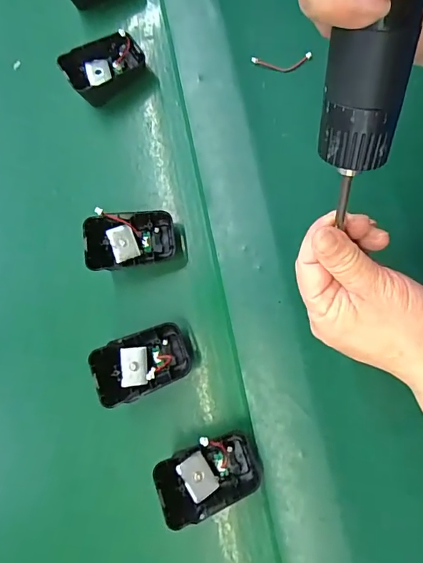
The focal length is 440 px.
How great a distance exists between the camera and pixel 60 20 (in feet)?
1.346

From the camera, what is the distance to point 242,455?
1.143ft

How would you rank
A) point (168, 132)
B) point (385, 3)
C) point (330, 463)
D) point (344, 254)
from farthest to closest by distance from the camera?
1. point (168, 132)
2. point (330, 463)
3. point (344, 254)
4. point (385, 3)

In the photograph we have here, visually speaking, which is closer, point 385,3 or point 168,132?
point 385,3

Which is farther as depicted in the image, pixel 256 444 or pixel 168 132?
pixel 168 132

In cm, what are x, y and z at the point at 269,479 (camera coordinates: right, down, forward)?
(4.4, 14.2, 34.2)

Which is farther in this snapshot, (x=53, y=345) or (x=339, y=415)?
(x=53, y=345)

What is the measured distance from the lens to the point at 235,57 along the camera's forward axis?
0.364m

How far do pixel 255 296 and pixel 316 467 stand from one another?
130mm

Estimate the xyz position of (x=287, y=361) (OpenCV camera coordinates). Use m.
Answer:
(0.060, 0.060, 0.345)

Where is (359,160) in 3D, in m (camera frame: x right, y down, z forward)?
(0.068, -0.055, 0.190)

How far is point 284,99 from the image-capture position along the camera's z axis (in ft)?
1.175

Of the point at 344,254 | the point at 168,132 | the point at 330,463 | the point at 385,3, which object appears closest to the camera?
the point at 385,3

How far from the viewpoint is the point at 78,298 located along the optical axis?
0.400 m

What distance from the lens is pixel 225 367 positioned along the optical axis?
1.194 ft

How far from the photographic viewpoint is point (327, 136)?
7.50 inches

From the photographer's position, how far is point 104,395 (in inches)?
13.39

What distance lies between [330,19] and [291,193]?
0.203m

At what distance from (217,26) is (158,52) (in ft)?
0.198

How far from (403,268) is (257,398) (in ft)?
0.503

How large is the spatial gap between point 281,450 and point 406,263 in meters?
0.171

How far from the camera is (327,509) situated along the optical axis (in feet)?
1.094
